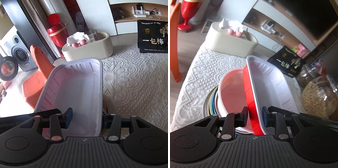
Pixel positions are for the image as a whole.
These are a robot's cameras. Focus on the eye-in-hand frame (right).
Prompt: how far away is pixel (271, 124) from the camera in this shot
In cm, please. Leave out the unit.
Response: 10

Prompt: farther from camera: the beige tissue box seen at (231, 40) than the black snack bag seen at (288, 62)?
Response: no

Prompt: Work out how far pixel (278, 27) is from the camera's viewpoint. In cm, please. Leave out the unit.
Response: 181

